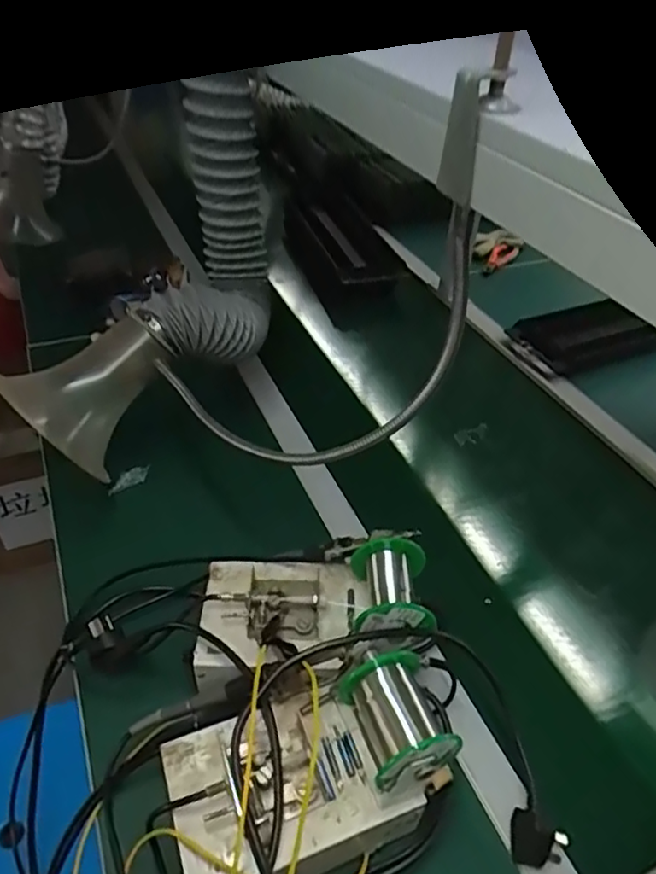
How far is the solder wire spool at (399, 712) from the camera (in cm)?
47.2
